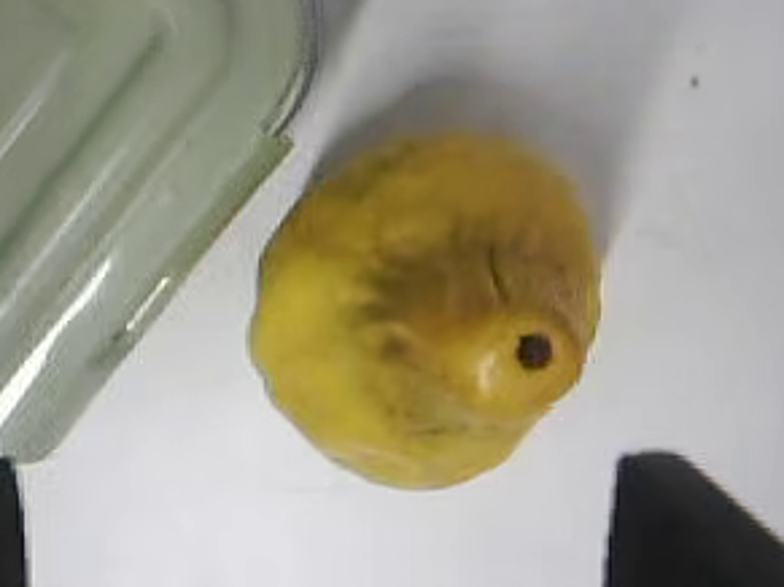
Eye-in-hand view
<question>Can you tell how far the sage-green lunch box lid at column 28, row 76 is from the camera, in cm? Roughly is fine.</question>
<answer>25 centimetres</answer>
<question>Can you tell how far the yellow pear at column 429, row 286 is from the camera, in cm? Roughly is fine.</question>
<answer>25 centimetres</answer>
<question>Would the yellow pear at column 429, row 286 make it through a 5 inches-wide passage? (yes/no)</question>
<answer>yes</answer>
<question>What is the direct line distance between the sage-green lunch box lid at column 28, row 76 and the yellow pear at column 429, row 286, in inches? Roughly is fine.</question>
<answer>3 inches</answer>
